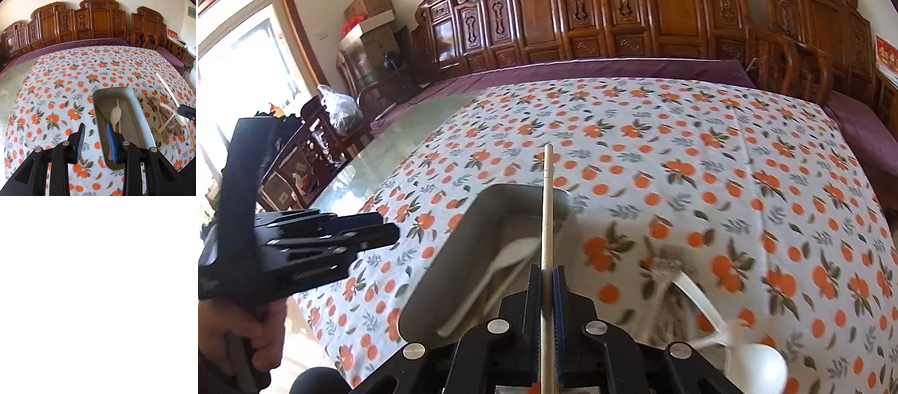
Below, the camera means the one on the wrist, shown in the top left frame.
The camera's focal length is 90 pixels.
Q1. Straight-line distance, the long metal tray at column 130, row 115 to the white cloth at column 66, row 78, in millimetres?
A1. ~289 millimetres

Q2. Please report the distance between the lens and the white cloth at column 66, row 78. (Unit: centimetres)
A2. ~37.2 centimetres

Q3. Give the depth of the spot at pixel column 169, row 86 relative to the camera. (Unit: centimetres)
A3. ~36.0 centimetres

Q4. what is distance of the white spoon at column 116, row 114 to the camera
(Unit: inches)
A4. ~9.7 inches

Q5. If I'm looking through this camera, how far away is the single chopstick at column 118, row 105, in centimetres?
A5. ~28.3 centimetres

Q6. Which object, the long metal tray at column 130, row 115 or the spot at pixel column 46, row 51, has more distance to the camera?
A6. the spot at pixel column 46, row 51

